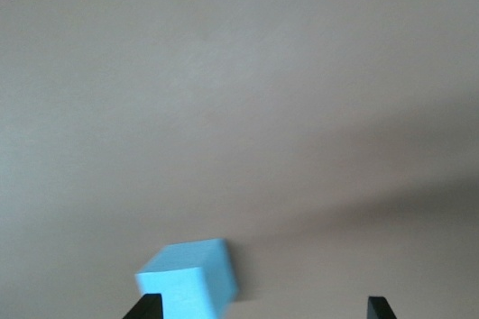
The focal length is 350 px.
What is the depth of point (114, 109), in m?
0.323
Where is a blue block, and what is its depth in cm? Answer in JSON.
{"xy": [189, 273], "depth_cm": 27.8}
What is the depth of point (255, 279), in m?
0.346
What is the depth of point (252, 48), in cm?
29.2
